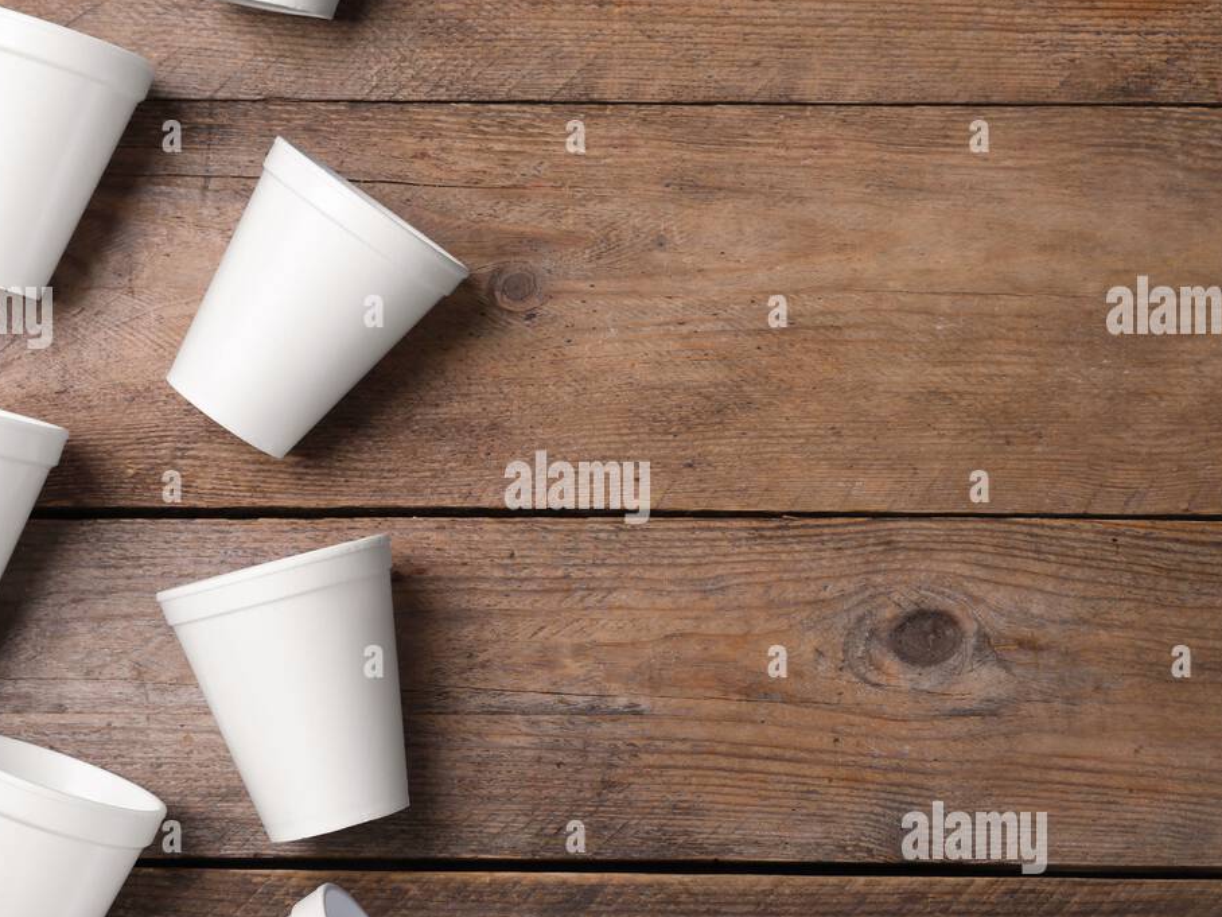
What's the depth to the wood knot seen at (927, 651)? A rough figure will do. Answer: 25 inches.
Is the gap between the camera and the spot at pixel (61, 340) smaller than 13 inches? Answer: No.
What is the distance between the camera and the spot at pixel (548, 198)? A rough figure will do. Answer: 25 inches.
